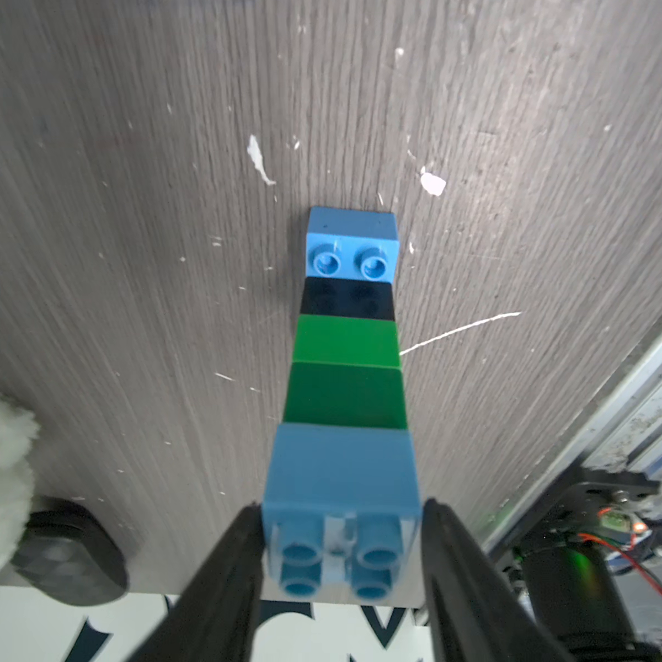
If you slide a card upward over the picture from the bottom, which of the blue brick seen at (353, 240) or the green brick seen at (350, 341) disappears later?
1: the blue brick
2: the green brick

1

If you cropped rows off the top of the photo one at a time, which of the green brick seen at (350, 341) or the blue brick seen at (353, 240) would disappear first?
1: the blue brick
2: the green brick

1

